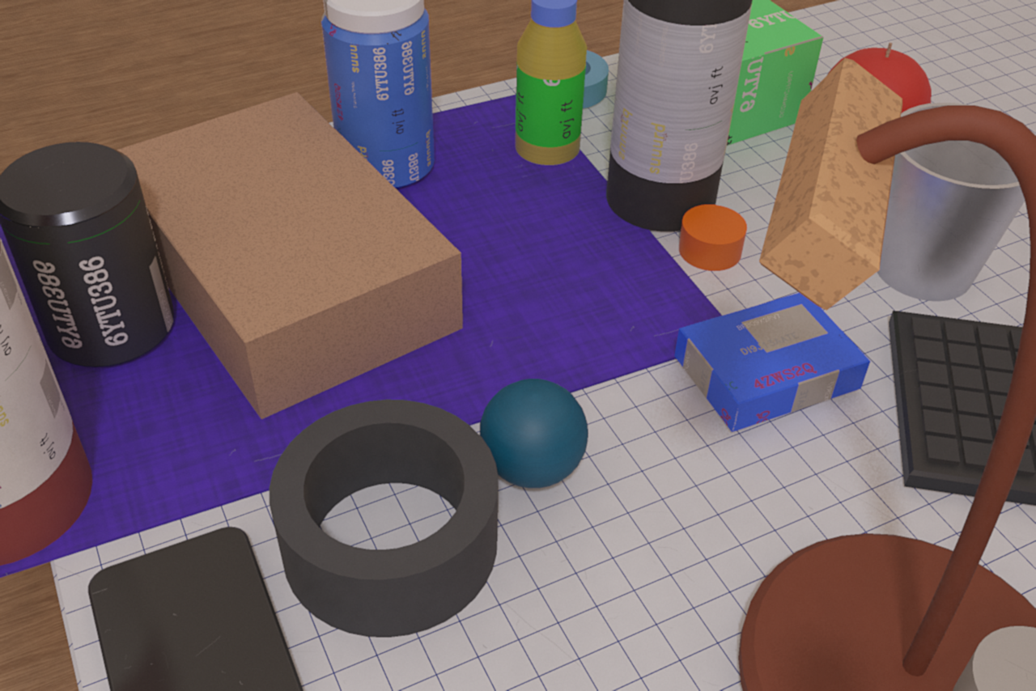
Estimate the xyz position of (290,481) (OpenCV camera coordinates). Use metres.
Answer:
(-0.108, 0.064, 0.519)

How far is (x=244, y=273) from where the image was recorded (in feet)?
1.981

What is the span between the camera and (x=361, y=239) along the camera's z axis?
0.627 meters

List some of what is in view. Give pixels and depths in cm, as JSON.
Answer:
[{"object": "can", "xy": [86, 252], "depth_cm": 57.4}, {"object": "box", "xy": [770, 360], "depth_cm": 61.4}]

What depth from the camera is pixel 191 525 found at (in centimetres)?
55.8

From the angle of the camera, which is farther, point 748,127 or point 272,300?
point 748,127

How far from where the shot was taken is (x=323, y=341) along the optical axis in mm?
598

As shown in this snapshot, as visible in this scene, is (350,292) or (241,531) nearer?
(241,531)

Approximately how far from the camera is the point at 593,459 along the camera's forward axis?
1.949ft

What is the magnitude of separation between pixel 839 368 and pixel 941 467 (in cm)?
7.5

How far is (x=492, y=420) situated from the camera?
1.811 feet

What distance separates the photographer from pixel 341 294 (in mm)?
592

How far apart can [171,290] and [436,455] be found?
0.232 m

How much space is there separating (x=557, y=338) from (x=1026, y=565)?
0.280m

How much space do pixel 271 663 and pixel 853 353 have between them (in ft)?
1.159

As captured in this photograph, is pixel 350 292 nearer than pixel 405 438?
No

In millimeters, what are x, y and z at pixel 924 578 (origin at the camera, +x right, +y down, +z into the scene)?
(194, 111, 522)

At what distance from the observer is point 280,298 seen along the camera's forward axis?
589 millimetres
